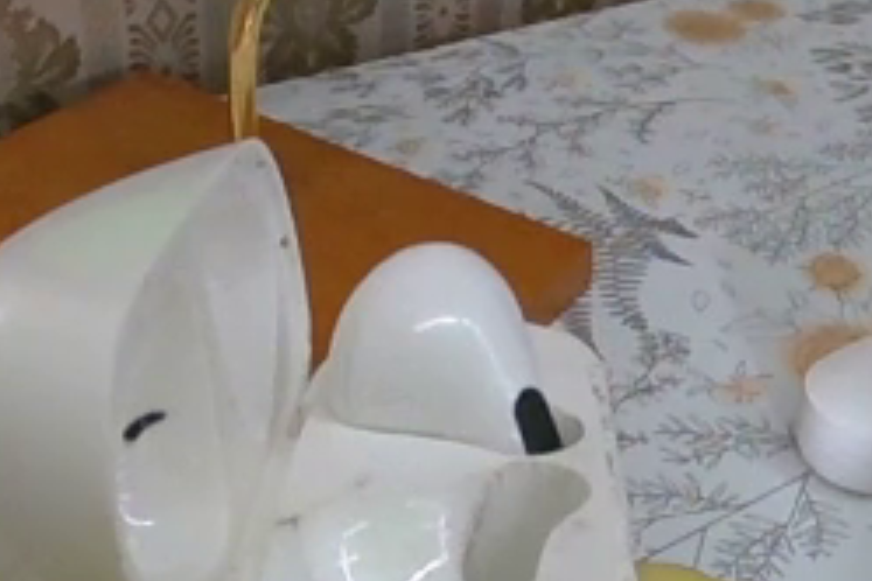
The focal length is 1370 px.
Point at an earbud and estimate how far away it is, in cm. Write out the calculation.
Location: (428, 344)
Edges: (336, 324), (533, 359)
Apparent size = sqrt((533 - 336)**2 + (359 - 324)**2) = 200 px
Physical size ~ 1.2 cm
Depth = focal length * physical size / apparent size = 1370 * 1.2 / 200 = 8.2 cm
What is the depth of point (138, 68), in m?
0.58
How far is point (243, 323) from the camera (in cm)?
7.9
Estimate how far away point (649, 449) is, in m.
0.40
